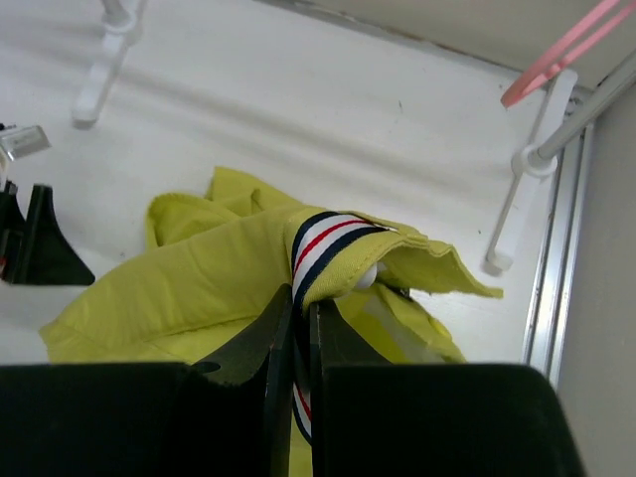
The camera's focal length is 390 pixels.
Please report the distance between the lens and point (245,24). About 0.665 m.
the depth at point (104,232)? Roughly 0.551 m from the viewpoint.
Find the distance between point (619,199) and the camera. 0.572 m, roughly.
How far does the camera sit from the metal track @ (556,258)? Somewhere near 0.582 m.
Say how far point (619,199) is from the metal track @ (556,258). Close to 0.124 m.
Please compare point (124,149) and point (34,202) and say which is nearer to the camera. Point (34,202) is nearer the lens.
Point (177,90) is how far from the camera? I'd say 0.621 m.
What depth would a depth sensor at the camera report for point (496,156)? Somewhere near 0.614 m.
